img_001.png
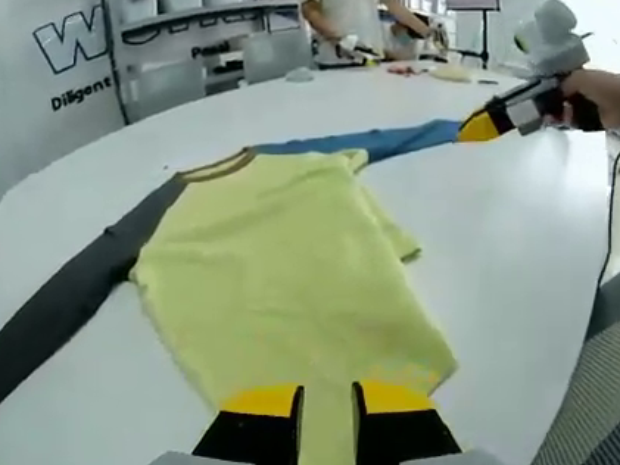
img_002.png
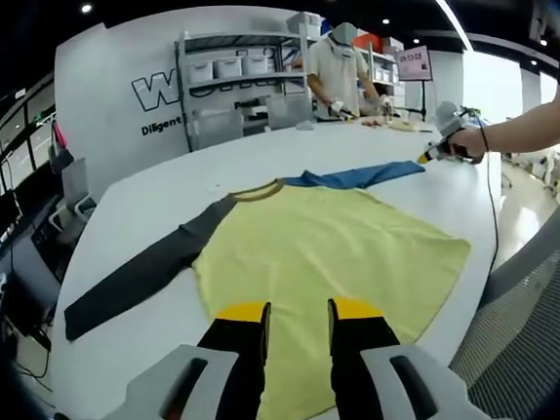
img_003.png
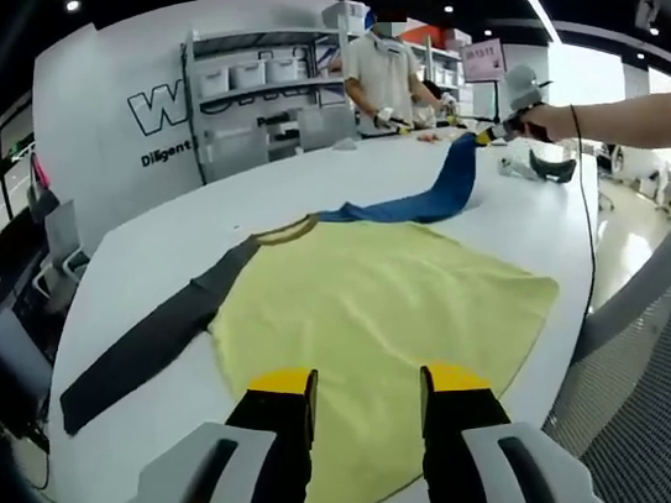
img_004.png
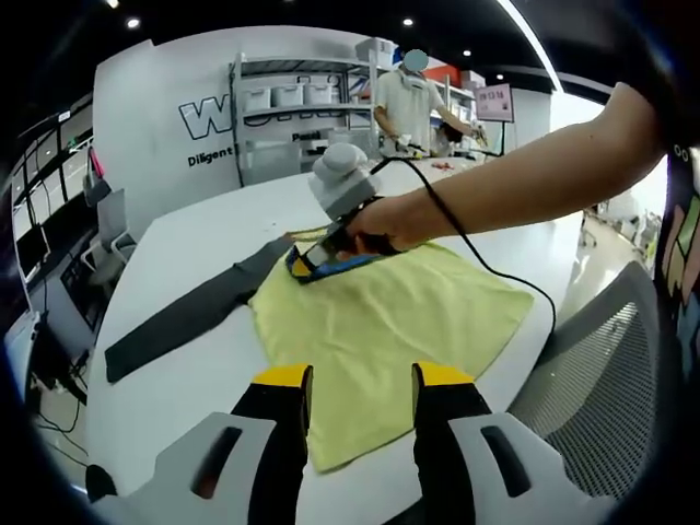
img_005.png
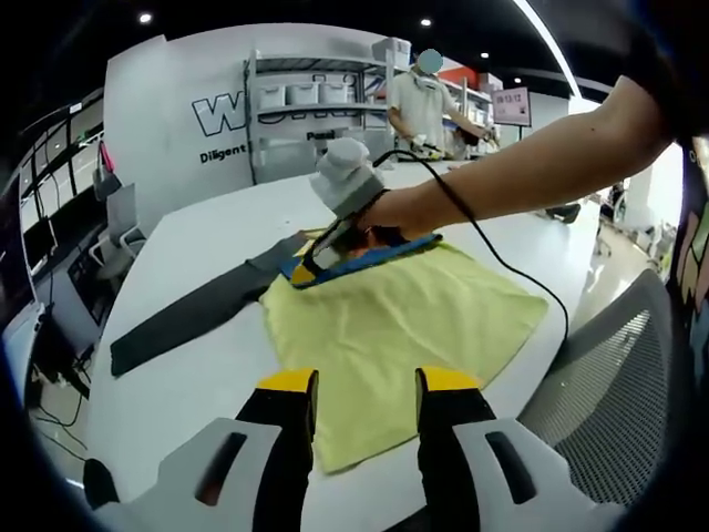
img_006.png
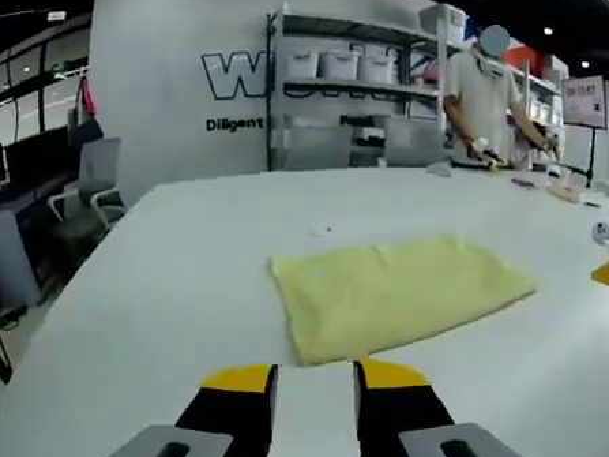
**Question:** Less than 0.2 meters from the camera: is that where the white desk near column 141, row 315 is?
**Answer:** No

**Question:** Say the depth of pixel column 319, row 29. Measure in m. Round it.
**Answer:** 2.16 meters

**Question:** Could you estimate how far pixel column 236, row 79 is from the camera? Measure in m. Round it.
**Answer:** 2.35 meters

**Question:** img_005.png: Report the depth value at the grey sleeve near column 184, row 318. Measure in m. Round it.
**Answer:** 0.28 meters

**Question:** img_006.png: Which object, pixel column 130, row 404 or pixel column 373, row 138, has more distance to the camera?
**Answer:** Pixel column 373, row 138

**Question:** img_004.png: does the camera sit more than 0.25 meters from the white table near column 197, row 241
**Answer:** Yes

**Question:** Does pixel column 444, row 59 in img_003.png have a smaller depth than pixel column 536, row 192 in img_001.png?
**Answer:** No

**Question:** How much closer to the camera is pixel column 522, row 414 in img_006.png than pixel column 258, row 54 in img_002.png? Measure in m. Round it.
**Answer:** 2.20 meters

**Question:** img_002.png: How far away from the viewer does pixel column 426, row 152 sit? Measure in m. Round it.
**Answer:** 0.42 meters

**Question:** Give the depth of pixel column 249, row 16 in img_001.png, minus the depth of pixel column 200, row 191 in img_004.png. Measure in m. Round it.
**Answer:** 0.37 meters

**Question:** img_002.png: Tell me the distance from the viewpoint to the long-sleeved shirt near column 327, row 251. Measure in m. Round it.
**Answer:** 0.28 meters

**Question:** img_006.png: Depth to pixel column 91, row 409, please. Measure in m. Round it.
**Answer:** 0.17 meters

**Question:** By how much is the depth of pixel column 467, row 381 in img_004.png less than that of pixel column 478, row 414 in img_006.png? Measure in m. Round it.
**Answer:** 0.09 meters

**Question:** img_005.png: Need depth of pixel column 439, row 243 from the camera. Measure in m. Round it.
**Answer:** 0.44 meters

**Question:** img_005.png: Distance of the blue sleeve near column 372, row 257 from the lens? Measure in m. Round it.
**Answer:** 0.40 meters

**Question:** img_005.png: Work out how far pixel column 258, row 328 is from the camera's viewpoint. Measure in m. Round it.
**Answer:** 0.27 meters

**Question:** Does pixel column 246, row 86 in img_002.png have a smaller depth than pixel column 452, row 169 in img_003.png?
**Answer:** No

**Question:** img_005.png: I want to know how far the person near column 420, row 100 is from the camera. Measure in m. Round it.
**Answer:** 1.24 meters

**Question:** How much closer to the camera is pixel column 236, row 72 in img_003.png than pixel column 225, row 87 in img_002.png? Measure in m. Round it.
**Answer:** 0.66 meters

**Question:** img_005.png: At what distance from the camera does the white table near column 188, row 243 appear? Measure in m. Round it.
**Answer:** 0.50 meters

